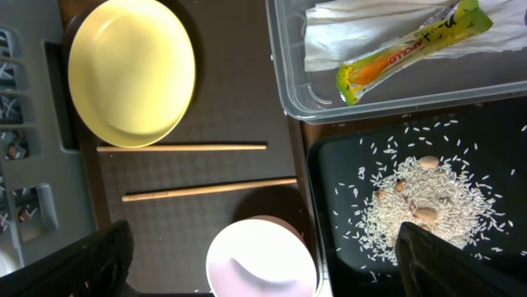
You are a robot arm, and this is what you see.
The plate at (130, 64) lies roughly 33.5 centimetres from the fingertips.
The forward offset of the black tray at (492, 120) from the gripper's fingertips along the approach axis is 17.7 centimetres.
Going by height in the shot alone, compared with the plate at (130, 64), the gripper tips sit lower.
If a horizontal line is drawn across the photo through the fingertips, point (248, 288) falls below it.
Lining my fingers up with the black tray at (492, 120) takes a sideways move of 22.7 centimetres to the right.
